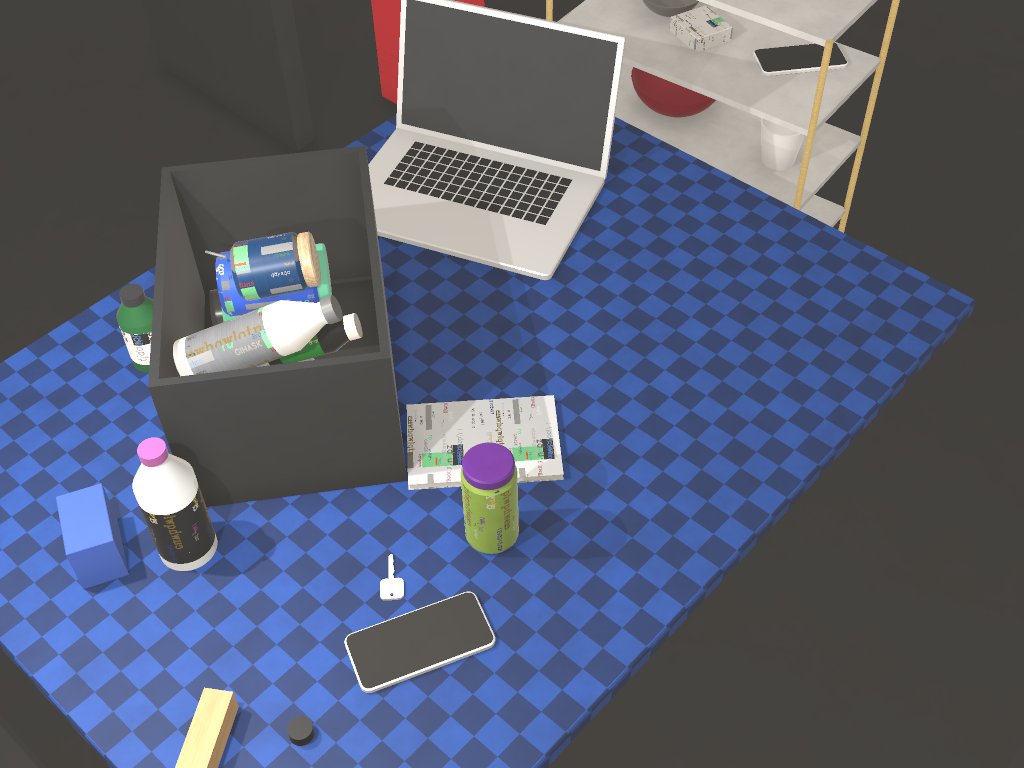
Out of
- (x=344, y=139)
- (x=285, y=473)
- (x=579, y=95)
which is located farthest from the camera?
(x=344, y=139)

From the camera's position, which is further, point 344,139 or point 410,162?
point 344,139

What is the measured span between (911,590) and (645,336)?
887 millimetres

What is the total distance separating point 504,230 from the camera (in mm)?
1787

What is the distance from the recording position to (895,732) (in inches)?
79.91

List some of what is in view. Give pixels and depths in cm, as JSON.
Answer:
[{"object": "cap", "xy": [300, 730], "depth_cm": 126.9}, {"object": "box", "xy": [91, 536], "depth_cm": 136.8}]

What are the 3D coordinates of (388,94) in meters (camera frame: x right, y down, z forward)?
(-0.323, -0.757, 3.217)

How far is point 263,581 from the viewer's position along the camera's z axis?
1.408m

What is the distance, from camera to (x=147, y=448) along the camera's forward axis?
1304mm

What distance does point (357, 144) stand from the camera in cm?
194.9

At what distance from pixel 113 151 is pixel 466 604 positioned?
7.061 feet

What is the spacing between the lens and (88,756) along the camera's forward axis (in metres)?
2.028

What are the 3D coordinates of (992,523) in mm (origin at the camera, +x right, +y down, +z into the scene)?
(900, 261, 2304)

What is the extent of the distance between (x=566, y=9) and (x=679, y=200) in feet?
6.076

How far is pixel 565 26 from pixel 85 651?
3.482 feet

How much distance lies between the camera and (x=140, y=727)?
4.234ft

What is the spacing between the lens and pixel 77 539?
4.481ft

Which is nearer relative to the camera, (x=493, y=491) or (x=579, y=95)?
(x=493, y=491)
